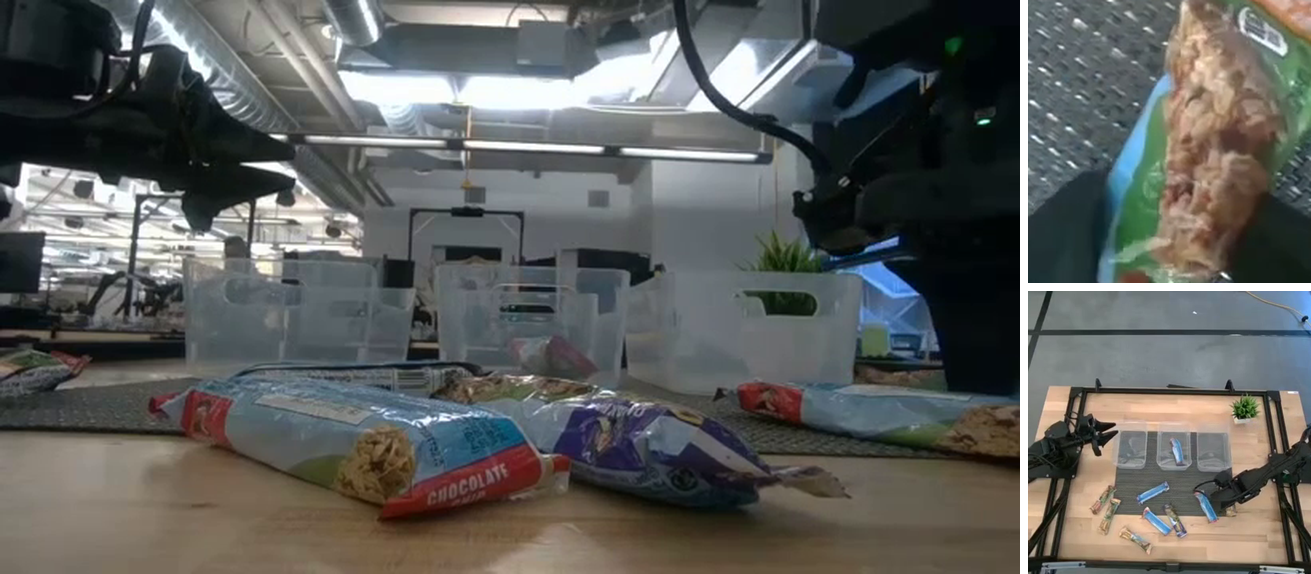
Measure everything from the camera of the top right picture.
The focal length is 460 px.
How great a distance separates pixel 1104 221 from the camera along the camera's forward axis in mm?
92

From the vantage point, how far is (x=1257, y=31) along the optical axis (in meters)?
0.09

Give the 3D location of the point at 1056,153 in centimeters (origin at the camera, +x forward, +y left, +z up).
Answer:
(10.8, 2.7, -0.3)

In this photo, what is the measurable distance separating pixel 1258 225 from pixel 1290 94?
0.080 ft

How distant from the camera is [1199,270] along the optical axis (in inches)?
3.45

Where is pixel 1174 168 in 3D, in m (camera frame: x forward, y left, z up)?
(0.085, -0.001, -0.005)

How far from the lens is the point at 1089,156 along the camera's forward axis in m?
0.11

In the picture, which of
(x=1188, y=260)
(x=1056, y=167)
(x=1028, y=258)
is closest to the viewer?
(x=1028, y=258)

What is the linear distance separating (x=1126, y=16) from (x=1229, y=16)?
0.079ft

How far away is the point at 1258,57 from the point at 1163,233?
0.04 m

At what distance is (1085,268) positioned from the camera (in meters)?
0.08

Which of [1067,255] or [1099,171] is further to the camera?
[1099,171]

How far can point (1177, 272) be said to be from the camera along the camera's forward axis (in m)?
0.09

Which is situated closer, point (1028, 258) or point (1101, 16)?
point (1028, 258)

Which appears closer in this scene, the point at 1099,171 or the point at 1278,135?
the point at 1278,135

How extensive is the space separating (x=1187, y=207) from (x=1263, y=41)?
0.03 m

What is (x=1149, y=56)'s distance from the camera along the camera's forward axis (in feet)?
0.34

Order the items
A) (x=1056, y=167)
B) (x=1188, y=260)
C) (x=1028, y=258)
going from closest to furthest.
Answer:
1. (x=1028, y=258)
2. (x=1188, y=260)
3. (x=1056, y=167)

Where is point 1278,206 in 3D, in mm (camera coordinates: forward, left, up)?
(87, -20, -12)

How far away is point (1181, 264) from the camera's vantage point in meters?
0.09

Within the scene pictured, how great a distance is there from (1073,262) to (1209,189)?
27 millimetres

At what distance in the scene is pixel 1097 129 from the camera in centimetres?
10.7

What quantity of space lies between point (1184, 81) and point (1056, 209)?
1.30 inches
